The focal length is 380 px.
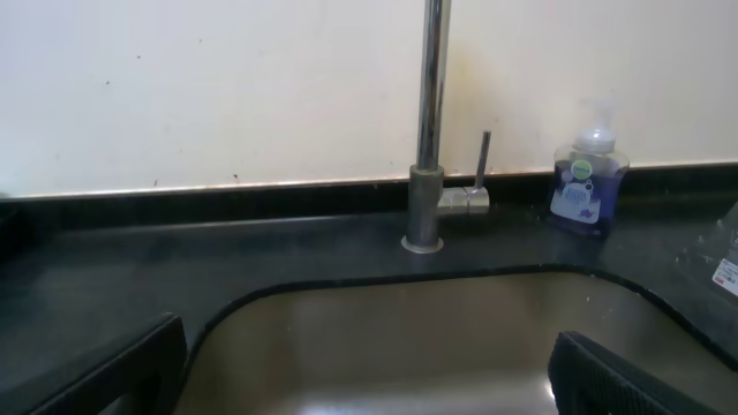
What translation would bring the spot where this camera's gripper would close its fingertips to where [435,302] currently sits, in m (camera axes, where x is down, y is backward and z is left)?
(0.058, -0.283, -0.068)

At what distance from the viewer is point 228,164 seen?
448 millimetres

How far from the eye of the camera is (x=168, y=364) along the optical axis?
0.09m

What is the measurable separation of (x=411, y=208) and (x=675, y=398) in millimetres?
334

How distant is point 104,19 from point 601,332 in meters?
0.59

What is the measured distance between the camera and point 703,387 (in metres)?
0.29

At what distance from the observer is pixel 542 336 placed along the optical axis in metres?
0.41

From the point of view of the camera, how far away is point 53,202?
43.3 centimetres

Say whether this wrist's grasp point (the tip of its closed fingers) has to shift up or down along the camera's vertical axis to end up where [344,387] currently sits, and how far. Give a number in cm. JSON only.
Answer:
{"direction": "down", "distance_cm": 15.0}

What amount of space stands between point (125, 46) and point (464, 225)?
413mm

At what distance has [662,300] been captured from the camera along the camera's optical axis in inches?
13.14

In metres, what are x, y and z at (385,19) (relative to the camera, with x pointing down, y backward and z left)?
(-0.202, -0.394, -0.019)

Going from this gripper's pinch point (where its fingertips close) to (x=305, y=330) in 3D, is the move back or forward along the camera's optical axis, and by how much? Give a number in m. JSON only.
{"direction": "forward", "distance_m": 0.275}

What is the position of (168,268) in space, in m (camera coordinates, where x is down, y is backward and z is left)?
(0.060, -0.398, 0.210)

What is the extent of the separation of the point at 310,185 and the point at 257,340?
19.0 cm

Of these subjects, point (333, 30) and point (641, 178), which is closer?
point (333, 30)

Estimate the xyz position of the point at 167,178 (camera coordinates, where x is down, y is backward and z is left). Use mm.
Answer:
(-39, -448, 238)

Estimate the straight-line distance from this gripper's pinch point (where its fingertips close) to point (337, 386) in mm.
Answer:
332

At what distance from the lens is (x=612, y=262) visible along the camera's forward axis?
0.39 metres

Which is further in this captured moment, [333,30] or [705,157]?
[705,157]

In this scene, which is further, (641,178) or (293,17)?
(641,178)

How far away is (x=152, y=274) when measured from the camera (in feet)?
1.27

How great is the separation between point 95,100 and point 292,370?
354mm

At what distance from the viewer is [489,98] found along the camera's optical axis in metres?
0.45

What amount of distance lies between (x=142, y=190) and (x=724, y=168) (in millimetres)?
756
